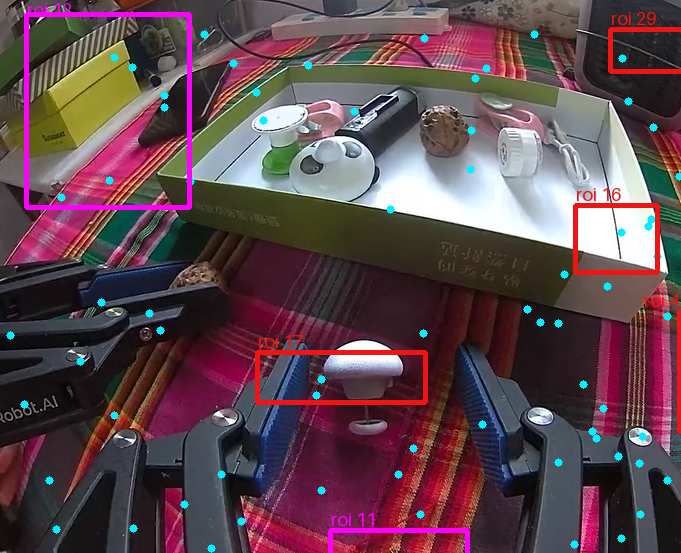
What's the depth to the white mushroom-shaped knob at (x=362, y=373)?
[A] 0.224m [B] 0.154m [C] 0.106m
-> C
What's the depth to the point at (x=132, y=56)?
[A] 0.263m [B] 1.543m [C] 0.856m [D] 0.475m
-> D
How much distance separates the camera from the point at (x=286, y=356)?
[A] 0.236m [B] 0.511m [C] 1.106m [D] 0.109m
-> D
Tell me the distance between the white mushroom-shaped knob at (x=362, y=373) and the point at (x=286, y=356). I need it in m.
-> 0.024m.
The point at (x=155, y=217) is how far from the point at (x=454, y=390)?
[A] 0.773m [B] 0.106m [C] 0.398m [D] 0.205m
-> D
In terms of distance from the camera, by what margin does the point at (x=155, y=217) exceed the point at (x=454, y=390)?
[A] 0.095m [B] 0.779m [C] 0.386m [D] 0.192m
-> A
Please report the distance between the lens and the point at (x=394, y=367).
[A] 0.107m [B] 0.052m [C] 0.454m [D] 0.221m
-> A
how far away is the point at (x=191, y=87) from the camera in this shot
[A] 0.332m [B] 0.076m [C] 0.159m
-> A
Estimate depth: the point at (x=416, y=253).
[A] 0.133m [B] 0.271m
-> A
